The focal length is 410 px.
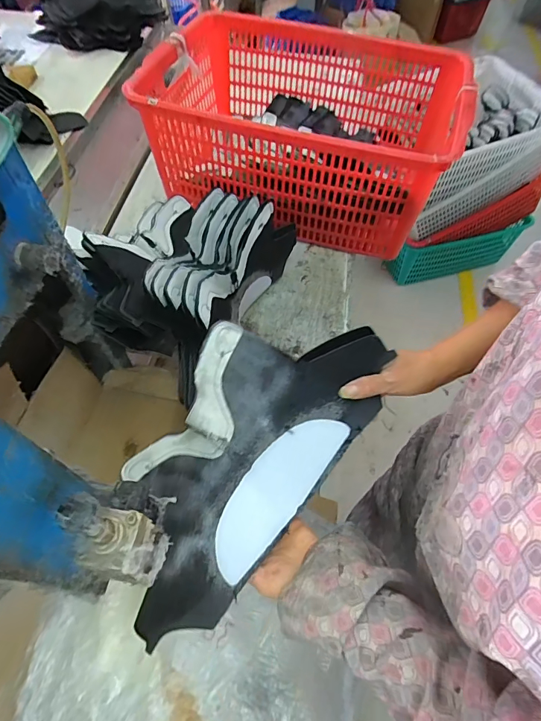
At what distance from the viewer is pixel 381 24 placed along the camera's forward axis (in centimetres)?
214.1

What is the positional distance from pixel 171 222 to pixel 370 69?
56.4 cm

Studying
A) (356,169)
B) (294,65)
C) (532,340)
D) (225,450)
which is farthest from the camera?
(294,65)

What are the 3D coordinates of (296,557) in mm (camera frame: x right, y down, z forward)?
(26, 199, 418)

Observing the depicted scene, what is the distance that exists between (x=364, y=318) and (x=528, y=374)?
5.274ft

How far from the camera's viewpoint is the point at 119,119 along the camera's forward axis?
1.067 m

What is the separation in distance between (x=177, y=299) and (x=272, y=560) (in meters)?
0.341

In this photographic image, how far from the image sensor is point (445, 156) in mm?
621

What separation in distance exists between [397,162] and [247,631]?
2.304ft

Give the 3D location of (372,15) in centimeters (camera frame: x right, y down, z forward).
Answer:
(53.3, -180.9, 217.2)

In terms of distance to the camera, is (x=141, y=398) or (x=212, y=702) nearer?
(x=212, y=702)

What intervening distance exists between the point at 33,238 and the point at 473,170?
128.4 cm

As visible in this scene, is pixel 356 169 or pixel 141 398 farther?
pixel 141 398

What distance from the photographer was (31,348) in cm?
65.2

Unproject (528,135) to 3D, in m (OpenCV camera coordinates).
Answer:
(0.767, -0.669, 1.231)

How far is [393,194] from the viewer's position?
687mm

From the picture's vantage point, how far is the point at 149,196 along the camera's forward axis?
93.4 centimetres

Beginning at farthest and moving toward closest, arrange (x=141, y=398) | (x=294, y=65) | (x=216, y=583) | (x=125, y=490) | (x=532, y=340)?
1. (x=294, y=65)
2. (x=141, y=398)
3. (x=216, y=583)
4. (x=125, y=490)
5. (x=532, y=340)

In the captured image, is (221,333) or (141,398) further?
(141,398)

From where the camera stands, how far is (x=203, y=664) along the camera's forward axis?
1.721 ft

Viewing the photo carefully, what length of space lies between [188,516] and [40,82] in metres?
1.305

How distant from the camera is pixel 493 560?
0.246m

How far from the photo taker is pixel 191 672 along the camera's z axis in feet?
1.715
